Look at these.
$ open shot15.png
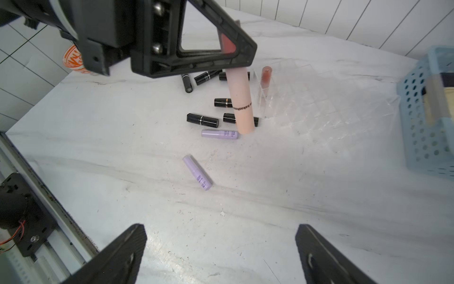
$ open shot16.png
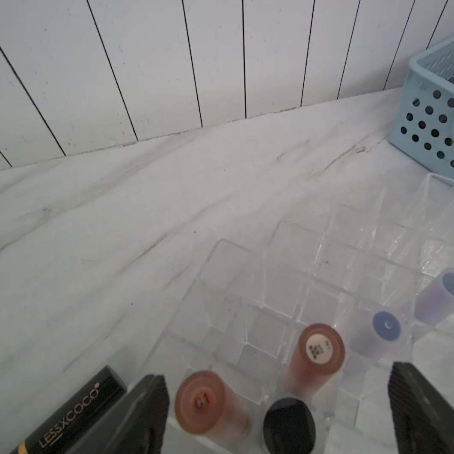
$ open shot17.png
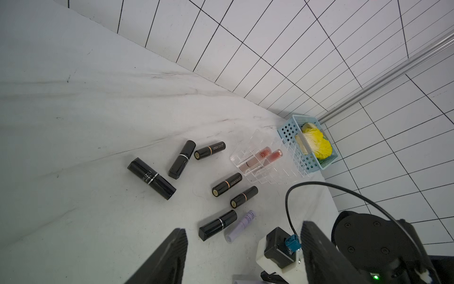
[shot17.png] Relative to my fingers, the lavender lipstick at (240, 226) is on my right.
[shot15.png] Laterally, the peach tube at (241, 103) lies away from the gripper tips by 0.9 in right.
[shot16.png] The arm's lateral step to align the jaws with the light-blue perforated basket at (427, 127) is 6.3 in right.
